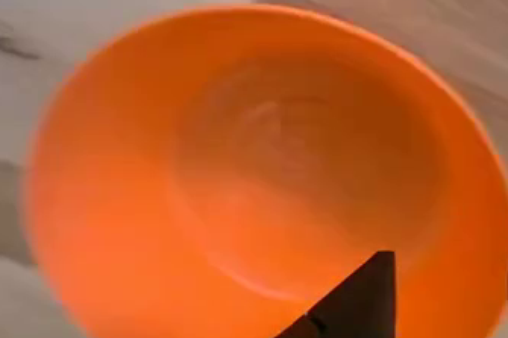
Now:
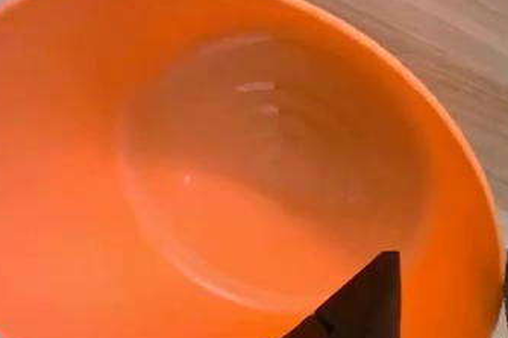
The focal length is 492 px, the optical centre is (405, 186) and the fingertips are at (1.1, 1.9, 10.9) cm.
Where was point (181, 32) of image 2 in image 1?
[228, 56]
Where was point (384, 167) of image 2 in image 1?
[400, 168]
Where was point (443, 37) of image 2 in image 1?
[451, 55]
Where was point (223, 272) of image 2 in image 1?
[254, 268]
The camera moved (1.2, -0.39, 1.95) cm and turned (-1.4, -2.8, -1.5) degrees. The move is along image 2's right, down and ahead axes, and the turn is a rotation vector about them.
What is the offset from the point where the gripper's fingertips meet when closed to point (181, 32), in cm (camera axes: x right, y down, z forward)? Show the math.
In image 1: (228, 56)
Lens distortion: small
Corrected for the turn = (228, 56) rotated by (1.4, 2.8, 1.5) degrees = (257, 41)
Parallax in x = 257 - 181 = 76 px
Pixels from centre = 257 - 405 = -148 px
Depth = (focal length × move right - pixels from centre × move ahead) / parallax = (492 × 1.2 - (-148) × 1.95) / 76 = (590.4 - (-288.6)) / 76 = 879 / 76 = 11.6 cm
Right of the camera = (x - centre x) × depth / focal length = (181 - 405) × 11.6 / 492 = -5.3 cm
Down from the camera = (y - centre y) × depth / focal length = (32 - 186) × 11.6 / 492 = -3.6 cm
Offset = (right, down, depth) - fingertips = (-5.3, -3.6, 11.6) - (1.1, 1.9, 10.9) = (-6.4, -5.5, 0.7) cm
Between the fingers? no
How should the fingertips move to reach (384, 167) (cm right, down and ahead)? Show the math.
In image 1: (400, 168)
Lens distortion: small
Corrected for the turn = (400, 168) rotated by (1.4, 2.8, 1.5) degrees = (425, 156)
Parallax in x = 425 - 384 = 41 px
Pixels from centre = 425 - 405 = 20 px
Depth = (focal length × move right - pixels from centre × move ahead) / parallax = (492 × 1.2 - 20 × 1.95) / 41 = (590.4 - 39) / 41 = 551.4 / 41 = 13.4 cm
Right of the camera = (x - centre x) × depth / focal length = (384 - 405) × 13.4 / 492 = -0.6 cm
Down from the camera = (y - centre y) × depth / focal length = (167 - 186) × 13.4 / 492 = -0.5 cm
Offset = (right, down, depth) - fingertips = (-0.6, -0.5, 13.4) - (1.1, 1.9, 10.9) = (-1.7, -2.4, 2.5) cm
Between the fingers? no
